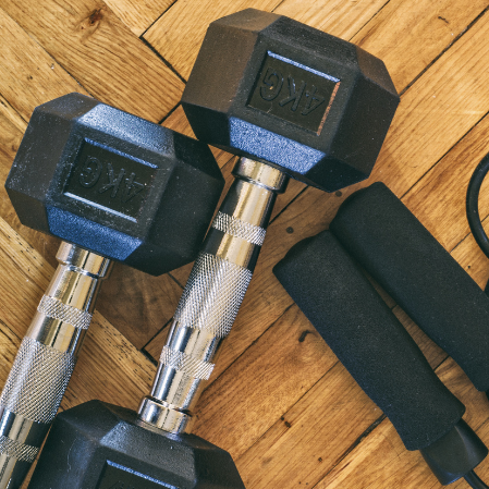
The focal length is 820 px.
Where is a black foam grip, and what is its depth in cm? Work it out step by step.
Location: (369, 339)
Edge pixels: (296, 244), (442, 435)
Size in pixels = sqrt((442 - 296)^2 + (435 - 244)^2) = 240 px
Physical size: about 9.9 cm
Distance = focal length * physical size / size in pixels = 820 * 9.9 / 240 = 33.8 cm
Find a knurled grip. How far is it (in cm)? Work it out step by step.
Location: (212, 295)
Edge pixels: (198, 328), (258, 242)
Size in pixels = sqrt((258 - 198)^2 + (328 - 242)^2) = 105 px
Physical size: about 4.2 cm
Distance = focal length * physical size / size in pixels = 820 * 4.2 / 105 = 32.8 cm
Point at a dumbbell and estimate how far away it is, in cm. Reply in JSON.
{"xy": [150, 445], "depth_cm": 32.2}
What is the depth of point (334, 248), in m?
0.34
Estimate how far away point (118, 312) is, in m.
0.36
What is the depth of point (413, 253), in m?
0.34
